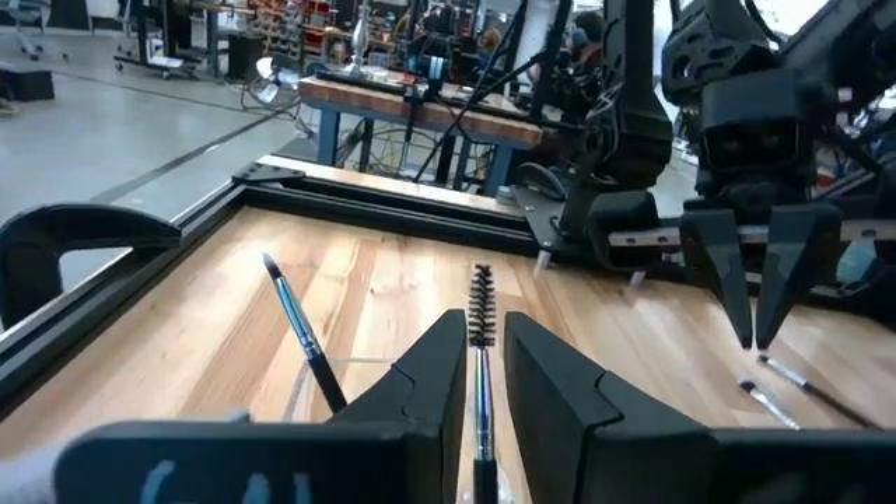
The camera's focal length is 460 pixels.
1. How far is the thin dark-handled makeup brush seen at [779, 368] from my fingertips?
About 38.7 centimeters.
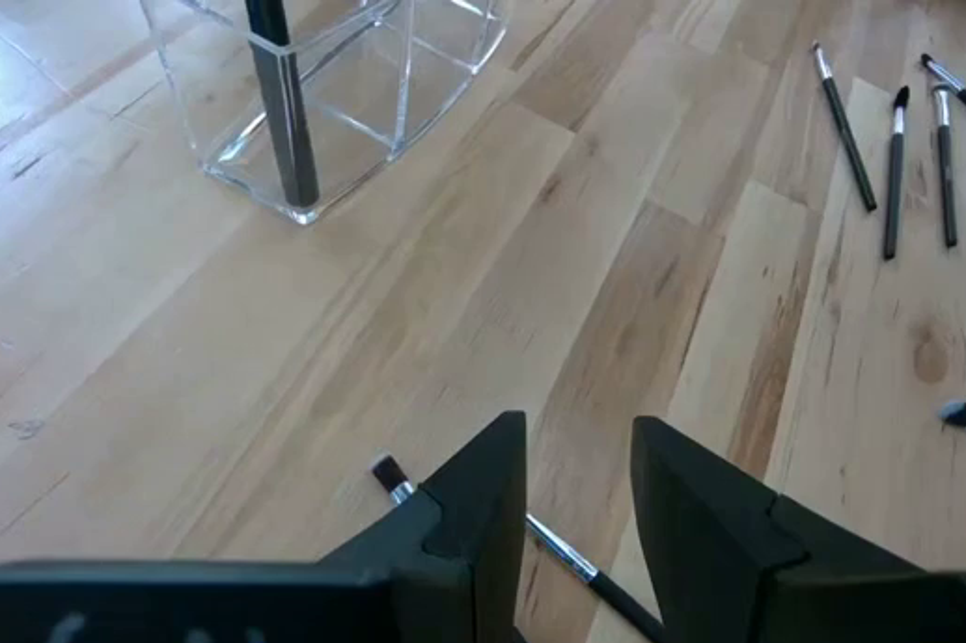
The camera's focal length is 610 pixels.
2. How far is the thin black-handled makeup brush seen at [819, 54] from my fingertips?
About 38.8 centimeters.
